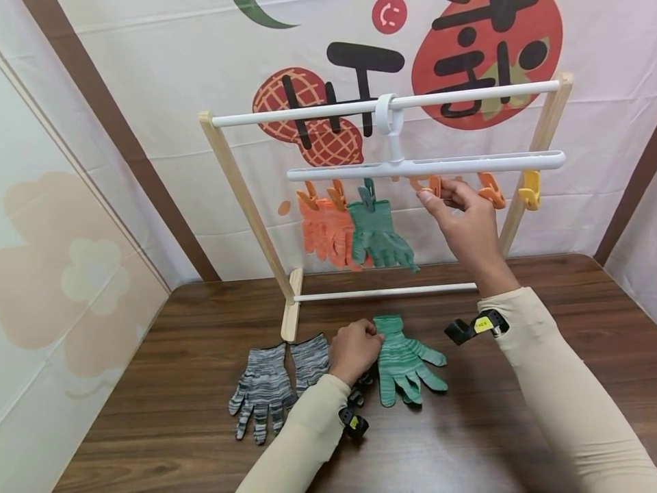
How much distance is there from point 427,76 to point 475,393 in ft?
1.888

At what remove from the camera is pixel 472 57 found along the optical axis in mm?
507

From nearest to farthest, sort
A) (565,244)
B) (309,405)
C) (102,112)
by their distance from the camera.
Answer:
(309,405) < (102,112) < (565,244)

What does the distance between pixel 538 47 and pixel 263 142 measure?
1.558 ft

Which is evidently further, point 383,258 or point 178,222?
point 178,222

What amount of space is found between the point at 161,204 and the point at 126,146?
0.134m

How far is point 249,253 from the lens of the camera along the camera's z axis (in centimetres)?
77.2

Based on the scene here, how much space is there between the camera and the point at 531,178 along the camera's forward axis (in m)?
0.371

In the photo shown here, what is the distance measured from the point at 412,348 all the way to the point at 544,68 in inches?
22.26

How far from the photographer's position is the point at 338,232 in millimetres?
568

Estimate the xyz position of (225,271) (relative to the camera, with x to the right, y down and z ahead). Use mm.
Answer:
(-248, 69, 818)

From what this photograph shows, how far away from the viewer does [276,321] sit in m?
0.705

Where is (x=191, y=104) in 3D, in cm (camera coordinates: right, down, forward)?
(-22.0, -25.4, 54.5)

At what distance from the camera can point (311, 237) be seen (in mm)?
641

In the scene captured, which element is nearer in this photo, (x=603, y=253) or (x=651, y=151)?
(x=651, y=151)

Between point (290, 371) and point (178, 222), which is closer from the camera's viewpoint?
point (290, 371)

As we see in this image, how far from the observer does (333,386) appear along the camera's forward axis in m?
0.432

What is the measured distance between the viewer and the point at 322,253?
0.666m

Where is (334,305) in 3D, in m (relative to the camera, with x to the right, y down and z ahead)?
(0.013, 0.142, 0.711)

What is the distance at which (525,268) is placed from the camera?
2.418 ft

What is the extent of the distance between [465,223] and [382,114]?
170 millimetres

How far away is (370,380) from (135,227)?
583 millimetres

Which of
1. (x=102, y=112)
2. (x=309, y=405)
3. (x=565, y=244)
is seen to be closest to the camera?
(x=309, y=405)
